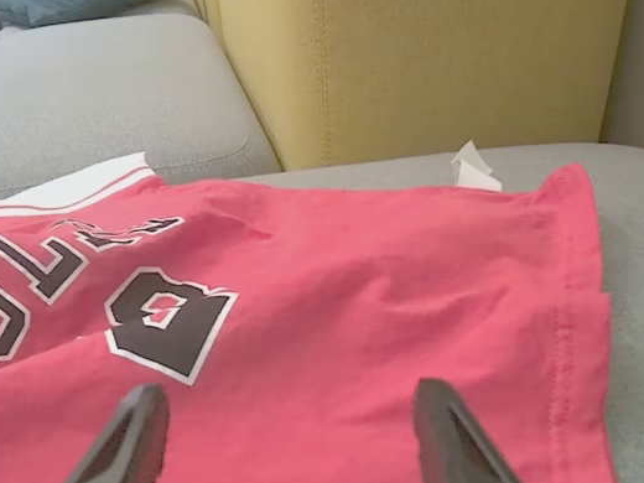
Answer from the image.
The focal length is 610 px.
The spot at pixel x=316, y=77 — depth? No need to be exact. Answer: Approximately 58 cm.
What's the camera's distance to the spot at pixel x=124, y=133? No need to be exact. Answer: Approximately 66 cm.
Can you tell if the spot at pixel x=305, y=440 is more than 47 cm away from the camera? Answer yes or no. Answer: No.
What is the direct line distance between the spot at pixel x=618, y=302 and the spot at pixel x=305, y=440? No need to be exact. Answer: Approximately 16 cm.
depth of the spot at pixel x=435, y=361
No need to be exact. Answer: Approximately 22 cm.
